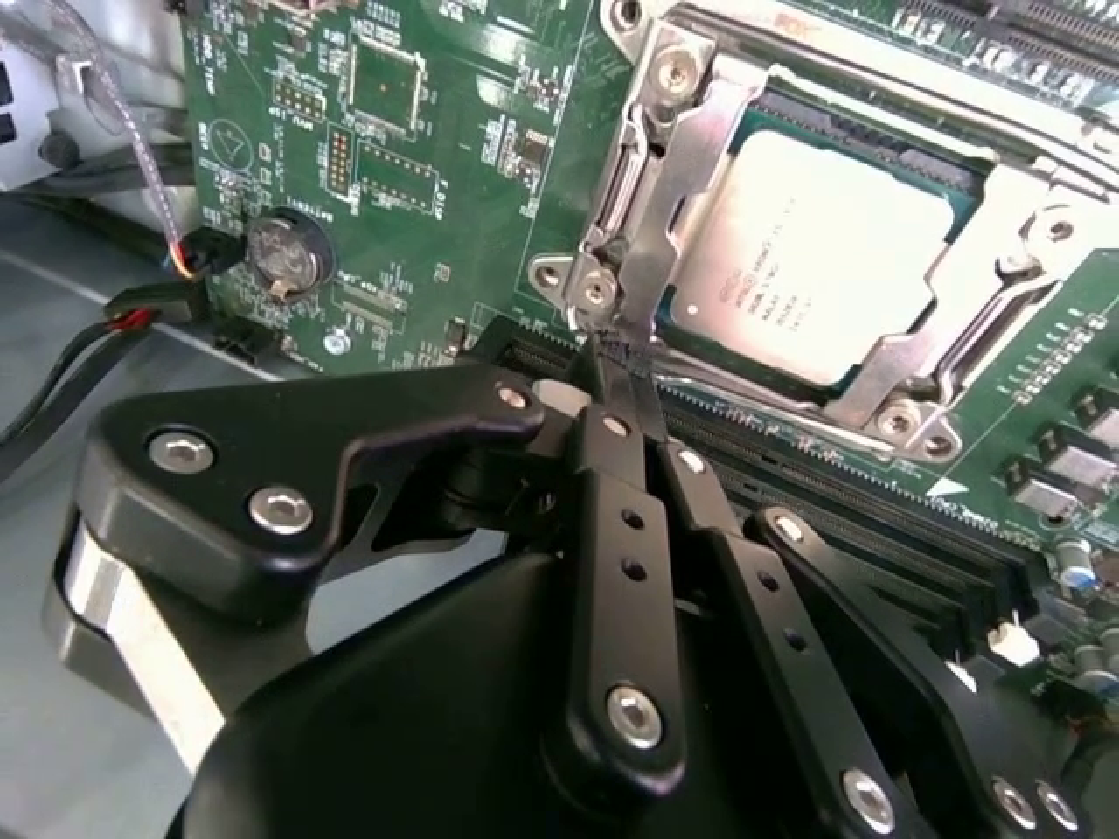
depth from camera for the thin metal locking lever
Maybe 165 millimetres.
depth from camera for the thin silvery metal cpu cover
Maybe 125 millimetres.
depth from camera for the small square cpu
Maybe 128 millimetres.
